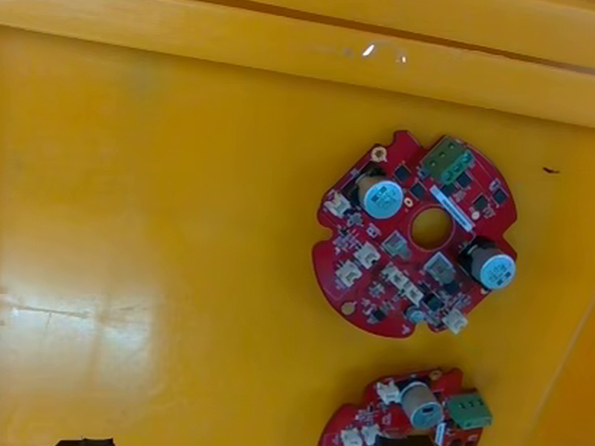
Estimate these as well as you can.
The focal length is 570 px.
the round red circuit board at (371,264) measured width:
89 mm
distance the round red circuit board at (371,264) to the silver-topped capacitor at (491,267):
49 mm
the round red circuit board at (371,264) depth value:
237 mm
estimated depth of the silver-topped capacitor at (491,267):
233 mm
